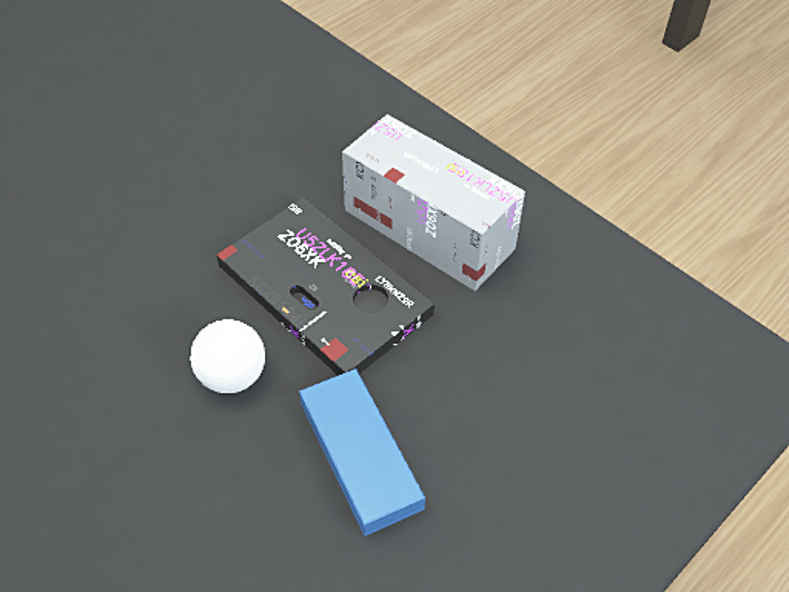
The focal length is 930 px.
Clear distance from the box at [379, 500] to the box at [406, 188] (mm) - 101 mm
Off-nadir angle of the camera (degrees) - 37°
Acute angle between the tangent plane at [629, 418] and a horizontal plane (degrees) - 0°
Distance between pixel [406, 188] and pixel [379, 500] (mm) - 194 mm
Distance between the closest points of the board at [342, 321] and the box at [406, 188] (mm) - 19 mm
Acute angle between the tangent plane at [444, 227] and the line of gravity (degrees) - 0°
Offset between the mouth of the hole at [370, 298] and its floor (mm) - 6 mm
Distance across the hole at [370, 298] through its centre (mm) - 23 mm
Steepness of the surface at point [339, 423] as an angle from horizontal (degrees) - 0°
